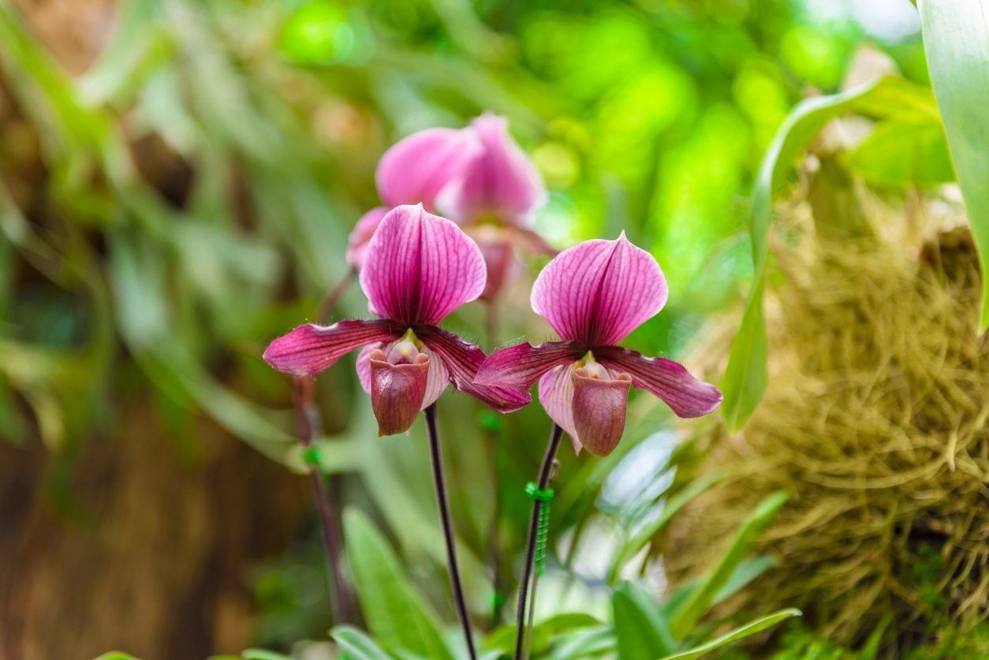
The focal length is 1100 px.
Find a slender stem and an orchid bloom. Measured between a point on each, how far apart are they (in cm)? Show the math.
Slender stem: at (494, 478), depth: about 59.0 cm
Orchid bloom: at (404, 322), depth: about 41.7 cm
Offset across the image: about 8.9 cm
Depth offset = 59.0 - 41.7 = 17.3 cm
Distance = sqrt(offset across the image^2 + depth offset^2) = sqrt(8.9^2 + 17.3^2) = 19.5 cm
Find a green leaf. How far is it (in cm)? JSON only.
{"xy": [768, 178], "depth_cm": 49.9}
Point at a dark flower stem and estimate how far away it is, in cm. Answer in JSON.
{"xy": [316, 479], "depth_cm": 53.2}
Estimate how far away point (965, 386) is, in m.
0.533
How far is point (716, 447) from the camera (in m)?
0.660
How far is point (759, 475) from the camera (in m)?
0.608
